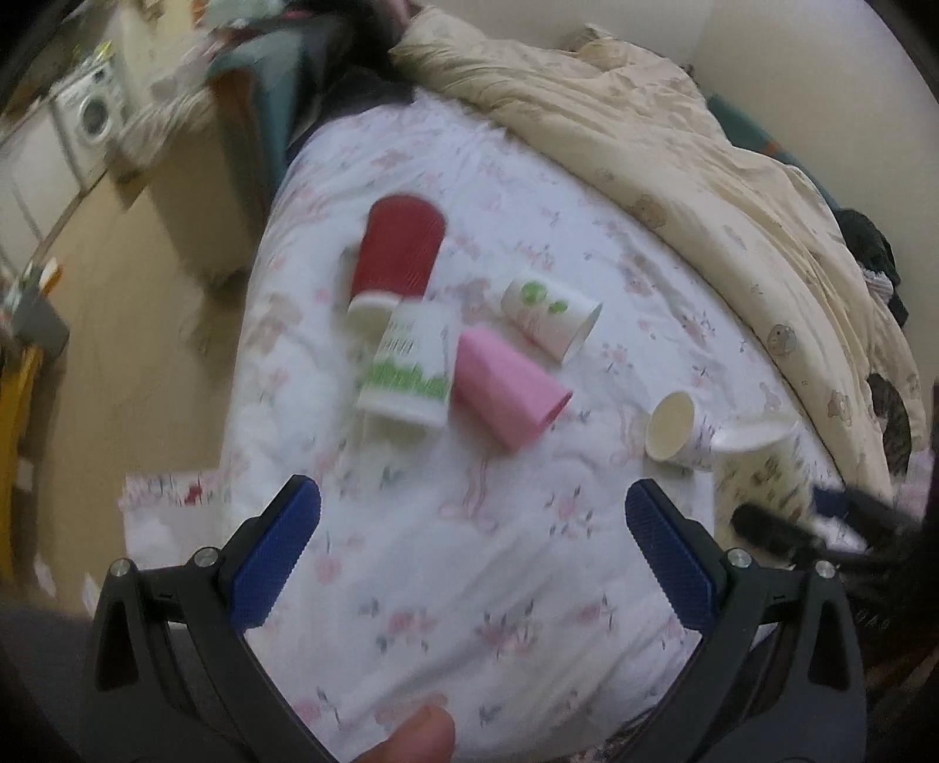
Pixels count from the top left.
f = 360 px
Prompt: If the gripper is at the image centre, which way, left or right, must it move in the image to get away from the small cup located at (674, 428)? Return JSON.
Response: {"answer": "left"}

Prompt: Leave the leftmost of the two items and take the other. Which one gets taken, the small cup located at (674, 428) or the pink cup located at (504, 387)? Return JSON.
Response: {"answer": "the small cup"}

